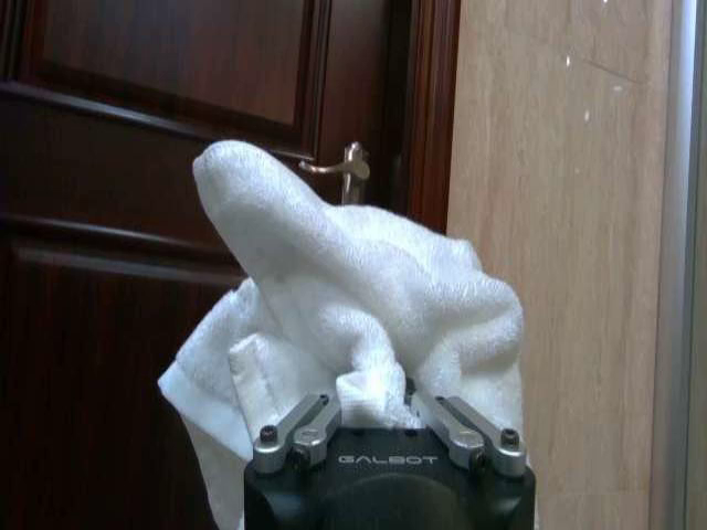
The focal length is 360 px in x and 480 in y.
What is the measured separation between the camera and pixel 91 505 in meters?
0.52

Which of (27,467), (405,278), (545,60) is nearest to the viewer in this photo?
(405,278)

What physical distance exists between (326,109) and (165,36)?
0.844 feet

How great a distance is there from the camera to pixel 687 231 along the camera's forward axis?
2.240 ft

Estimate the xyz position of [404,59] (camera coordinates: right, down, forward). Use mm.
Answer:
(79, -268, 619)

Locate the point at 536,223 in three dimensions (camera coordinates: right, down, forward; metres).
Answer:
(0.304, -0.057, 0.617)

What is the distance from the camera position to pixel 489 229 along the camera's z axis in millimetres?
592

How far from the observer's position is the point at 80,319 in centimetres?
51.8

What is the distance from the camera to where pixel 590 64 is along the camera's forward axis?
0.65 meters

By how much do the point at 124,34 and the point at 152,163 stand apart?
0.15 m

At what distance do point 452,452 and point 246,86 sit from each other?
0.57 metres

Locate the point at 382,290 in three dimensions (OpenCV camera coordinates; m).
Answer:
(0.013, 0.009, 0.194)

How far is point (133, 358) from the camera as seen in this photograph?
0.54 m

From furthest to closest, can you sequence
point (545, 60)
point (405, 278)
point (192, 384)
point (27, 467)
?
point (545, 60), point (27, 467), point (192, 384), point (405, 278)

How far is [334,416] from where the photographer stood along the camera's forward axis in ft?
0.51

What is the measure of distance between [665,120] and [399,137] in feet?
1.75

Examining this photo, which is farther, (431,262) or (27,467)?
(27,467)

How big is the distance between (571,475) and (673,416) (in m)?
0.23

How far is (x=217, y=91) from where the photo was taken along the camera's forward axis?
0.57 metres

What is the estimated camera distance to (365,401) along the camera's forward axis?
0.16m

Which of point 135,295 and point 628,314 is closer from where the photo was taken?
point 135,295

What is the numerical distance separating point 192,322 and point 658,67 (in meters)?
0.92

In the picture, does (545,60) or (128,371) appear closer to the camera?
(128,371)
